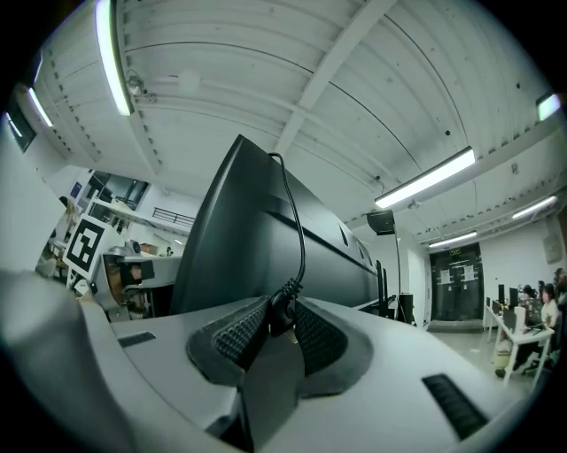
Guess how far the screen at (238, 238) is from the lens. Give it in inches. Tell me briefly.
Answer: That's 5.1 in.
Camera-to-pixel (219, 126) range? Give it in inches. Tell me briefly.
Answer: About 46.7 in.
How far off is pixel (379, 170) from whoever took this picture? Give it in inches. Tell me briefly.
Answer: I'd say 55.1 in.
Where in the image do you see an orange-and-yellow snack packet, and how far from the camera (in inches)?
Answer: There isn't an orange-and-yellow snack packet in this view.
